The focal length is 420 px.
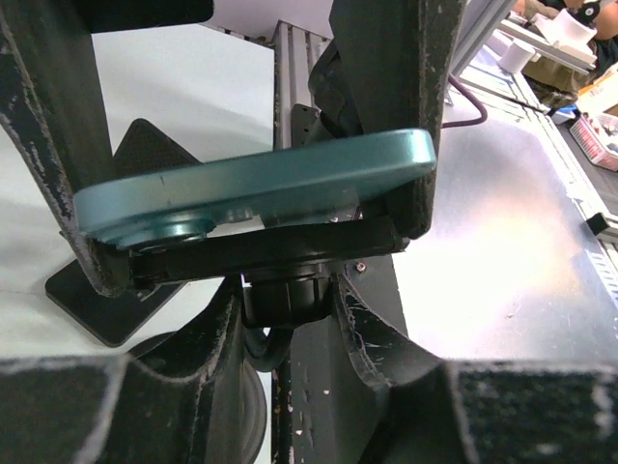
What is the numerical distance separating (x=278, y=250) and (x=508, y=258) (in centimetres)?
49.0

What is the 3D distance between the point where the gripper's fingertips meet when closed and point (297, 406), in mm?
198

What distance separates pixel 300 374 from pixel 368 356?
269 millimetres

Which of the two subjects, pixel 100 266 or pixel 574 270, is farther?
pixel 574 270

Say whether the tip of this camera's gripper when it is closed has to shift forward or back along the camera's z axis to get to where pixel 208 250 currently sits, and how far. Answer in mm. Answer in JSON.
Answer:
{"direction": "back", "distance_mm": 39}

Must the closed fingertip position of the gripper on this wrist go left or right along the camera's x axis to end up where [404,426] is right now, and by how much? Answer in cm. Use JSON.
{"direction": "right", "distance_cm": 1.6}

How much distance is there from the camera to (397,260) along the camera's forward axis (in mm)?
444

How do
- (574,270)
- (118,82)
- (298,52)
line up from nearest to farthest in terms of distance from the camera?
1. (118,82)
2. (574,270)
3. (298,52)

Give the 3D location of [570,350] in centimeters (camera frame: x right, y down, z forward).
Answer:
(29.3, 13.3, 46.6)

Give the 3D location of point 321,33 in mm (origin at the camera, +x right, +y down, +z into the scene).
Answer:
(20, -327, 682)

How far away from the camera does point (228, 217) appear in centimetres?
8.3

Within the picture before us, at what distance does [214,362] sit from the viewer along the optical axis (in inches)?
2.84

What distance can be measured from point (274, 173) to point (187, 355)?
0.037 metres

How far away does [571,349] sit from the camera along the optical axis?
0.467m

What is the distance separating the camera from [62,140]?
3.15 inches

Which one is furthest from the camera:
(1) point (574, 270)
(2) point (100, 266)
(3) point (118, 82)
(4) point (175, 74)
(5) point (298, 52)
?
(5) point (298, 52)

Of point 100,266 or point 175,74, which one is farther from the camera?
point 175,74

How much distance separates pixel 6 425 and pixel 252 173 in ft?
0.164

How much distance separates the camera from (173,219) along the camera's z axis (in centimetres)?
7.5

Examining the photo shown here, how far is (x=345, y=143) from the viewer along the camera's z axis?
0.246ft

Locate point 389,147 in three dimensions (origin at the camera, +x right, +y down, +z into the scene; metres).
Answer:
(0.015, -0.016, 0.076)

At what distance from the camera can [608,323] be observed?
524 mm

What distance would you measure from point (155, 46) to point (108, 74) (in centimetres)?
8.8

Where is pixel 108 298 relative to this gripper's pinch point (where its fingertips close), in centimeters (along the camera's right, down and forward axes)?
(-14.0, 3.0, 14.6)

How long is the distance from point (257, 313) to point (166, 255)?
0.095 feet

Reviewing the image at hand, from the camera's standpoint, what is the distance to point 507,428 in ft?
0.098
